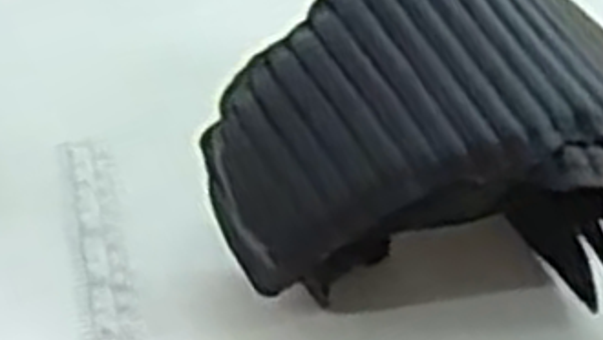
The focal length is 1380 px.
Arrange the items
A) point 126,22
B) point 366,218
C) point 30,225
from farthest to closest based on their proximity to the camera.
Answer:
1. point 126,22
2. point 30,225
3. point 366,218

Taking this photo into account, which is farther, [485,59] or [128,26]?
[128,26]

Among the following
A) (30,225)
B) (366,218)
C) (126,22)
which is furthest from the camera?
(126,22)

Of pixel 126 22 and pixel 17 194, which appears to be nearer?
pixel 17 194

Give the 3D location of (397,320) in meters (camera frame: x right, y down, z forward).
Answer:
(0.036, 0.056, 0.517)

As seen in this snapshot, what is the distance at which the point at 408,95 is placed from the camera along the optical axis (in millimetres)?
454

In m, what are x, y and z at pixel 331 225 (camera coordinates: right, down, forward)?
(0.010, 0.018, 0.451)

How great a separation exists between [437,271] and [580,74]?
10.7 cm

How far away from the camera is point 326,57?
18.13 inches

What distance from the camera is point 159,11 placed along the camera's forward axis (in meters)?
0.644

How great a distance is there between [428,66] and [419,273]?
10.4cm

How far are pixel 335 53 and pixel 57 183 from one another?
151 mm

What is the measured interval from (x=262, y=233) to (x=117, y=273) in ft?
0.259

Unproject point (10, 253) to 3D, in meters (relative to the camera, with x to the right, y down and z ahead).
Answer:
(-0.116, 0.033, 0.556)

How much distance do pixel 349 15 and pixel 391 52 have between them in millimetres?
19

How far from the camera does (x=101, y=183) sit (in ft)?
1.823

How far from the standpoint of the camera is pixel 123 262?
527 mm

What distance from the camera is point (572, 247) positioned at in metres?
0.511

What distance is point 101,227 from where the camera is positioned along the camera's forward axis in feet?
1.761

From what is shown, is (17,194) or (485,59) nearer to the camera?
(485,59)

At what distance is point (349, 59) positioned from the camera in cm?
45.9

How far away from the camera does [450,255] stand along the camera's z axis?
1.748 feet

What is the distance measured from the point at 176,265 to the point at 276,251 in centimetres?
7.1
